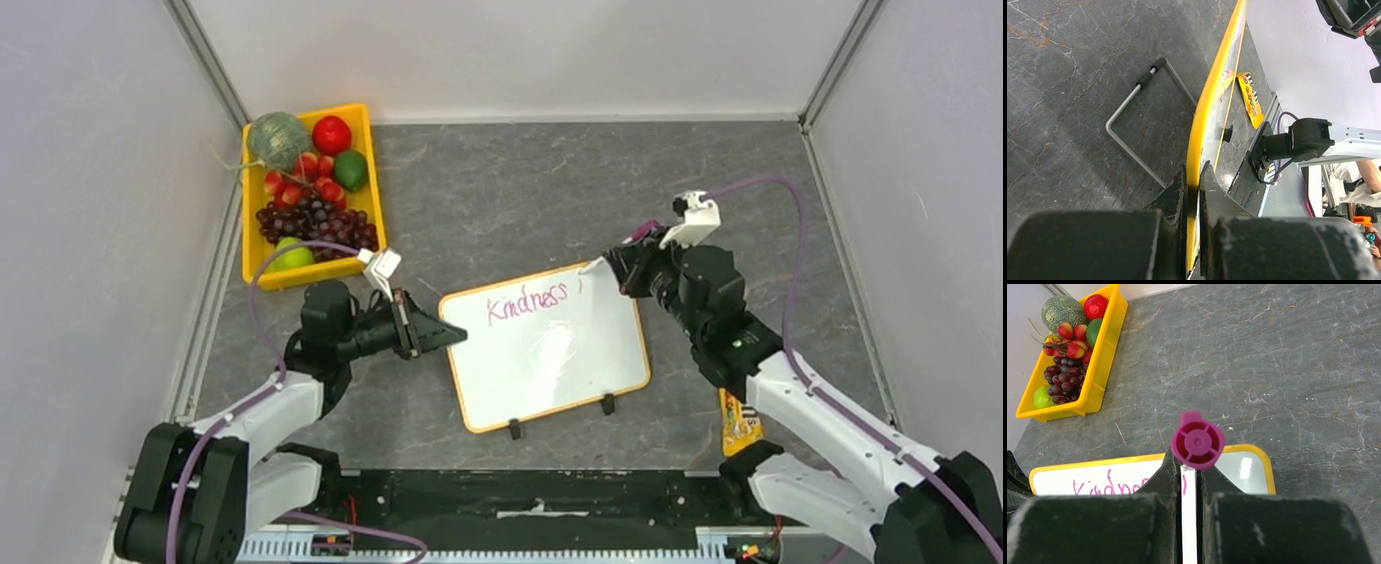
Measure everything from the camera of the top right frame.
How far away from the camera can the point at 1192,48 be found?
1.297ft

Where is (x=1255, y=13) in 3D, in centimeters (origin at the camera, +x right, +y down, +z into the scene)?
(17.3, -38.2, 68.4)

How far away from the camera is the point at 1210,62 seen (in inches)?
17.28

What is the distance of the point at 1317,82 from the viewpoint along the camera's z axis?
28.74 inches

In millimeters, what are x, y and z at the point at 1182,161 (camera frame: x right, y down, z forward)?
(-21, 29, 315)

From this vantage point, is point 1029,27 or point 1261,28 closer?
point 1029,27

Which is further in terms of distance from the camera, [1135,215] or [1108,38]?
[1108,38]

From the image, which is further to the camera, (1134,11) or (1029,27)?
(1134,11)

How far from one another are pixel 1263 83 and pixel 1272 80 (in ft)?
0.28

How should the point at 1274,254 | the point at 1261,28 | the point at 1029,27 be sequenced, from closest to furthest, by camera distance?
the point at 1274,254
the point at 1029,27
the point at 1261,28

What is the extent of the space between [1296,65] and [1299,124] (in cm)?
31.8

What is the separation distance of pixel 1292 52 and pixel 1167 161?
1.995 feet

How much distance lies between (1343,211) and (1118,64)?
3.77 metres

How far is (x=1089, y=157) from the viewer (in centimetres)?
20.8

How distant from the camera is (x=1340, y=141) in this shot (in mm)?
465

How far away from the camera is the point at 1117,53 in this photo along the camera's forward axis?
25.6 centimetres

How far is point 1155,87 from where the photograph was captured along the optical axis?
0.977ft

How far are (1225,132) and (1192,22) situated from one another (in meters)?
0.21

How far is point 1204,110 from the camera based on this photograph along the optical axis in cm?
9.7

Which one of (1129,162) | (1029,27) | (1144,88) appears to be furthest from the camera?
(1144,88)

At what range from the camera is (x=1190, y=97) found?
1.175ft

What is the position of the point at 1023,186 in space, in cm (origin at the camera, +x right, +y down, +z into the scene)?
(-12.6, 3.4, 16.4)

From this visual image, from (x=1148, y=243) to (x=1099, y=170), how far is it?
20.2cm
